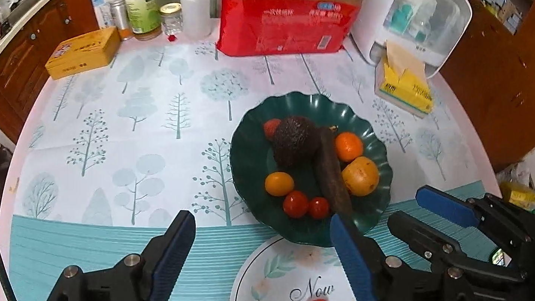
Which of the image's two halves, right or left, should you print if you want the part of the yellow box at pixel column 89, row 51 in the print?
left
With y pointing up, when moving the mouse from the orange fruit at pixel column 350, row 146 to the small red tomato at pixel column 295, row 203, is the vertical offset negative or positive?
negative
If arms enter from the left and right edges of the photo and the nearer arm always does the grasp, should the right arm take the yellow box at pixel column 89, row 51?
no
